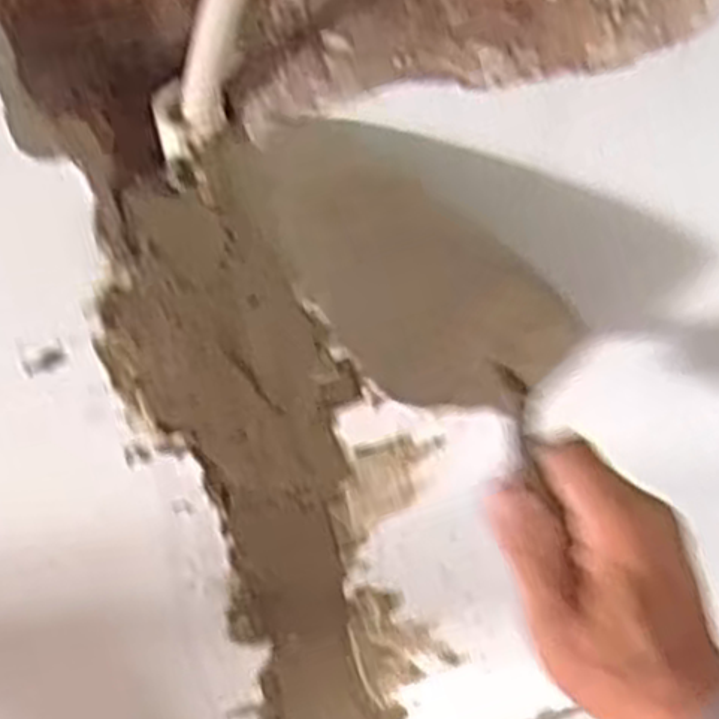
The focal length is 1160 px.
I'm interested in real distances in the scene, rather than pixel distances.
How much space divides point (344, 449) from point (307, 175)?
0.187 m

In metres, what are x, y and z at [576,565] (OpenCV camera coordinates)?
(0.083, 0.079, 0.433)

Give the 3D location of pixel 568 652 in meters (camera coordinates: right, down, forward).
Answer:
(0.079, 0.110, 0.424)

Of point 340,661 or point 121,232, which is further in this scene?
point 340,661

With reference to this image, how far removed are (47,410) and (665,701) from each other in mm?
259

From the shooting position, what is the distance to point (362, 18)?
382 millimetres

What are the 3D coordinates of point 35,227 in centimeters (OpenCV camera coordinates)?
(-10.0, -4.0, 38.1)

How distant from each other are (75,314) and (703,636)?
0.875 feet

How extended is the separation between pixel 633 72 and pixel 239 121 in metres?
0.128

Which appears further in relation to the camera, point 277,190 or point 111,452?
point 111,452

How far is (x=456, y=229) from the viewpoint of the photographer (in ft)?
1.306

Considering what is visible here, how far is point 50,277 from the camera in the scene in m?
0.405

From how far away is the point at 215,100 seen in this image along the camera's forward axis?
0.366 metres

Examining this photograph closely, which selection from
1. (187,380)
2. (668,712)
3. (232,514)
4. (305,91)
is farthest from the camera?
(232,514)

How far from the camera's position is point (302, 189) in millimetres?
387

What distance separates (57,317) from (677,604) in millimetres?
254

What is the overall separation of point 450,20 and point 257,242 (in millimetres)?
99

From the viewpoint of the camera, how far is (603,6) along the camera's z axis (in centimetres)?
37.7

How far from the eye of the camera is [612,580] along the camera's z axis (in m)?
0.426

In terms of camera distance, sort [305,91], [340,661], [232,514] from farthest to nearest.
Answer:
[340,661]
[232,514]
[305,91]

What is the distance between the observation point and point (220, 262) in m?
0.416

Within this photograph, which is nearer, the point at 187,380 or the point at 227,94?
the point at 227,94

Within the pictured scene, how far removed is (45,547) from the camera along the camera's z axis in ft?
1.809
